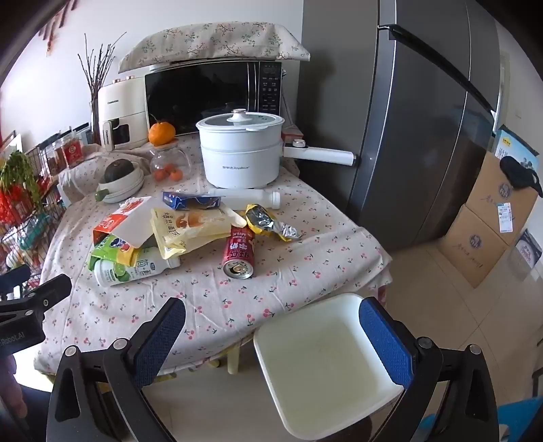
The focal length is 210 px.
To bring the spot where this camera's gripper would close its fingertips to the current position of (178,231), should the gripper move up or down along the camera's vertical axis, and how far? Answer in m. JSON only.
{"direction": "up", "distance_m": 0.049}

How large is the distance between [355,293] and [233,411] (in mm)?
418

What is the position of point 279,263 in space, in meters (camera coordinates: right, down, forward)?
(0.012, 0.041, 0.357)

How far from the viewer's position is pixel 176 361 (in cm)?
24.8

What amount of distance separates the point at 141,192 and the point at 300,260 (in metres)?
0.505

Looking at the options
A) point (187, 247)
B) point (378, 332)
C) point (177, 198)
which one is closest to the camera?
point (378, 332)

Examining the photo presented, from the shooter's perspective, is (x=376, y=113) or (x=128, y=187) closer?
(x=376, y=113)

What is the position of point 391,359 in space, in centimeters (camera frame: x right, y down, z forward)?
(5.0, 5.1, 6.7)

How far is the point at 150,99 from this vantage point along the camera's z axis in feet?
1.510

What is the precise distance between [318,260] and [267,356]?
0.185m

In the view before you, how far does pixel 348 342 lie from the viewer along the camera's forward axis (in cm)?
38.8

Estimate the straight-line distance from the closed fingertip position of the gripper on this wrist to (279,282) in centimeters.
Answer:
20.3

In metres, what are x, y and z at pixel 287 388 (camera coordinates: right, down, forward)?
(0.030, 0.298, 0.340)

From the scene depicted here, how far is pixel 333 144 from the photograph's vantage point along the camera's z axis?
64.6 centimetres

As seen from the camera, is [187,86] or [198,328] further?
[187,86]

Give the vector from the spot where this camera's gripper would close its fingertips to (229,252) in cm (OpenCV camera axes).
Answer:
(-6.6, -1.7, 18.3)

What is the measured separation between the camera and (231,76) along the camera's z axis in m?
0.495

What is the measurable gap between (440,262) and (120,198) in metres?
1.331

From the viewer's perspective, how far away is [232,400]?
1.347 feet

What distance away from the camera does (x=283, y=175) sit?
2.011 feet

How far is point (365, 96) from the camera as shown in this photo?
1.400 ft

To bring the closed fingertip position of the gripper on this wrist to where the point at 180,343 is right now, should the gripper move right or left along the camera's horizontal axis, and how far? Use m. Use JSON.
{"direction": "left", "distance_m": 0.127}

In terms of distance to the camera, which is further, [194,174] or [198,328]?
[194,174]

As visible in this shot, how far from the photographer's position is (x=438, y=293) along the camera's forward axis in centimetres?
65.7

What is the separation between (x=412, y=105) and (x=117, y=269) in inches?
29.35

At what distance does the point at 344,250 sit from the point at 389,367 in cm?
32.8

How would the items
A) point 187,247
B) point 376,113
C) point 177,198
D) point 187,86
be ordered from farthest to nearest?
point 187,86
point 376,113
point 177,198
point 187,247
